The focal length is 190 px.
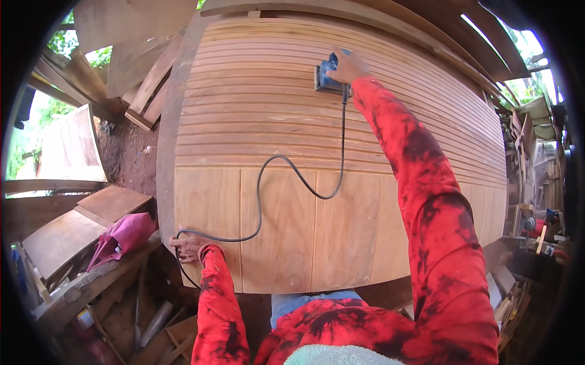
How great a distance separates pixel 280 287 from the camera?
0.531 m

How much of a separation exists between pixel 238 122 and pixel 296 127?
0.555 ft

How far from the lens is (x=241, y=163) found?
0.502 meters

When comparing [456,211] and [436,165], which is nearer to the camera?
[456,211]

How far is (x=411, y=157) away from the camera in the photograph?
0.222m

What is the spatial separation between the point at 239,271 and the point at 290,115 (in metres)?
0.488

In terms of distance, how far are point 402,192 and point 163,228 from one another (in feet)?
2.416

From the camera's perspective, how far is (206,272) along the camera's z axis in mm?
374

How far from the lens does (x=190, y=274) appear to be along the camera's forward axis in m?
0.499

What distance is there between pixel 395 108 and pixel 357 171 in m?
0.309

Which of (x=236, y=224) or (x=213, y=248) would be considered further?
(x=236, y=224)

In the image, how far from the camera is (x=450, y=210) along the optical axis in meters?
0.156

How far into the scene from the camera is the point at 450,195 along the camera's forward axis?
0.164m

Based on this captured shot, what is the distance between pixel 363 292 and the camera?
149.7 cm

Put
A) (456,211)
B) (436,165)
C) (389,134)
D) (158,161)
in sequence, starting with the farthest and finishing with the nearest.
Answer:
(158,161) > (389,134) > (436,165) > (456,211)

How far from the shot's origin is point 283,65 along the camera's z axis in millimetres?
512

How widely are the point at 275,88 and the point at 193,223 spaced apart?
0.475 metres

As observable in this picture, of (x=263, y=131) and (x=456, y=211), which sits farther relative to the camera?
(x=263, y=131)

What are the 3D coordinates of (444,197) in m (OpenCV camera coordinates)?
(0.180, 0.003, 0.167)

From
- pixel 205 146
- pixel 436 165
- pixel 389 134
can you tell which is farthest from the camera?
pixel 205 146

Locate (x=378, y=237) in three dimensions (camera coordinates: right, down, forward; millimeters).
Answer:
(283, 145, 564)

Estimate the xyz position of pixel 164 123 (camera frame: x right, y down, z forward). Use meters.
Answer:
(-0.485, -0.265, 0.547)

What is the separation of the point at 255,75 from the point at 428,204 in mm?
577
